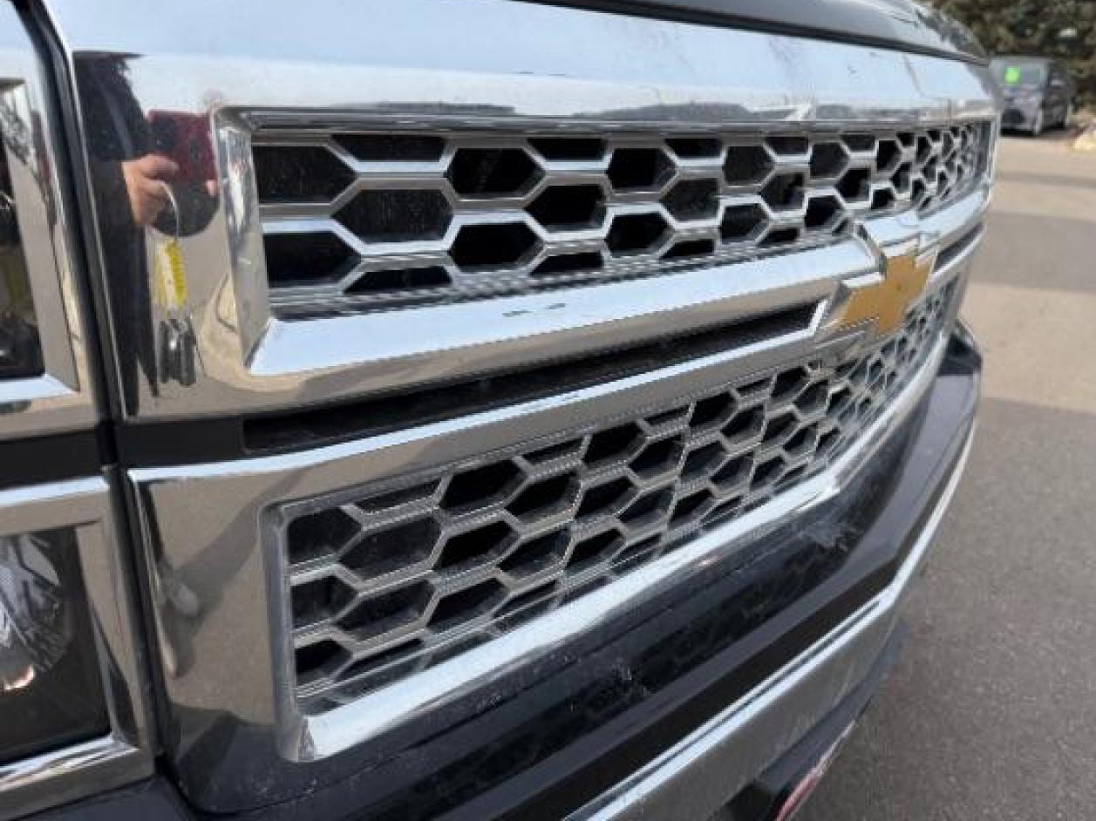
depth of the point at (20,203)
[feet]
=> 3.7 feet
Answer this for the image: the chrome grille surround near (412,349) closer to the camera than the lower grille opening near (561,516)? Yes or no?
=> Yes
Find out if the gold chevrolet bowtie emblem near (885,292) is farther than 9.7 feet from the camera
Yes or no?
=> No
